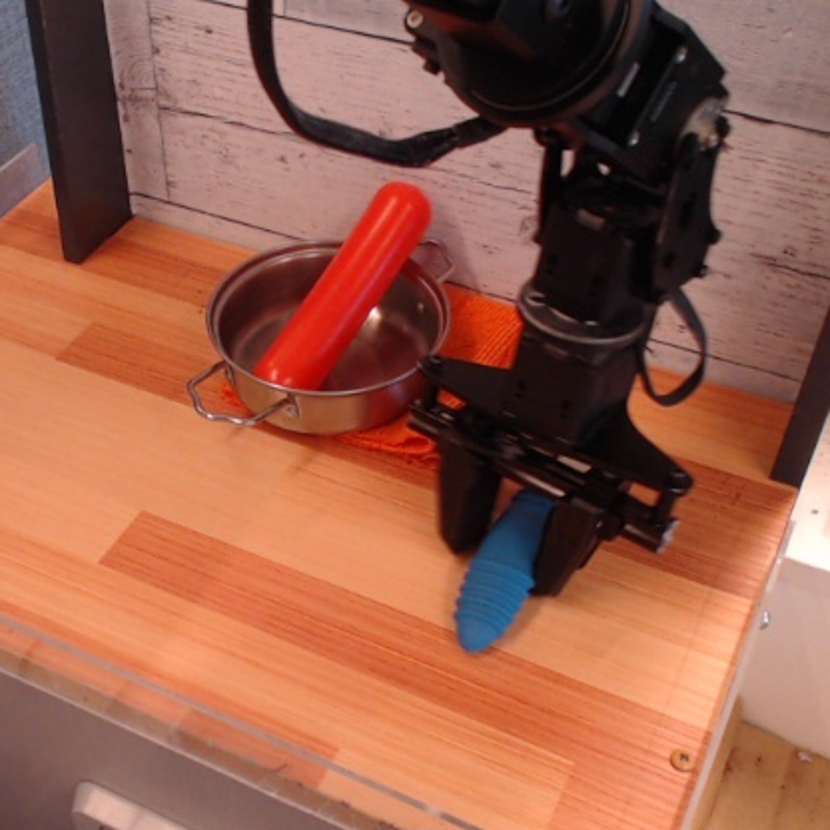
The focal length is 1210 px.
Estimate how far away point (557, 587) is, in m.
0.427
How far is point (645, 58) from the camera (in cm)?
30.3
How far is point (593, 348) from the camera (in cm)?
36.8
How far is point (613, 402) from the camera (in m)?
0.415
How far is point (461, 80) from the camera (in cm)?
27.5
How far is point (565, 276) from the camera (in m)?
0.368
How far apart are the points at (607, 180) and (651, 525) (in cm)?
11.3
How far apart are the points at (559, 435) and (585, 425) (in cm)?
0.9
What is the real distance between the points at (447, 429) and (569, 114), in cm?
16.6
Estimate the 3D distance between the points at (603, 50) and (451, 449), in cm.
18.4
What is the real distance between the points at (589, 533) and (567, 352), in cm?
6.5
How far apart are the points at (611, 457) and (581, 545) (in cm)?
3.3
